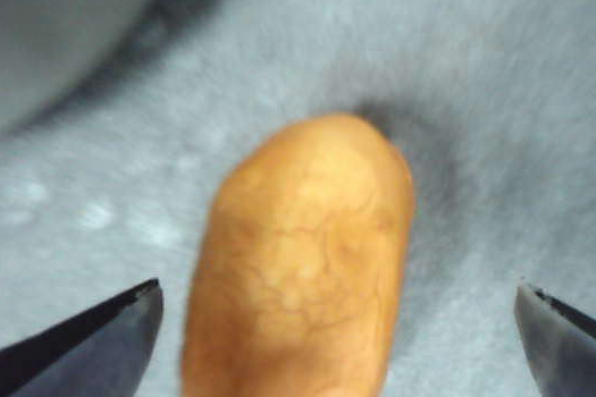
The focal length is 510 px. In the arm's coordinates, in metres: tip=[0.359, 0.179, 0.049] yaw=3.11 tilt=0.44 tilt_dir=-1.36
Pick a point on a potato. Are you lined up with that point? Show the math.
Potato: pixel (300, 287)
Where the gripper would land: (349, 293)
Gap right in the picture ≈ -0.009 m
Gap up in the picture ≈ 0.004 m
Picture right, in the arm's axes = (cos(yaw), sin(yaw)) = (cos(3.11), sin(3.11)) = (-1.000, 0.032)
Picture up, in the arm's axes = (-sin(yaw), cos(yaw)) = (-0.032, -1.000)
Move = gap right * picture right + gap up * picture up = -0.009 * (-1.000, 0.032) + 0.004 * (-0.032, -1.000) = (0.009, -0.004) m
Target = tip + move = (0.359, 0.179) + (0.009, -0.004) = (0.368, 0.175) m
Length of the move = sqrt(0.009^2 + (-0.004)^2) = 0.010 m
Lined up (within 0.02 m)? 0.010 < 0.02, so yes
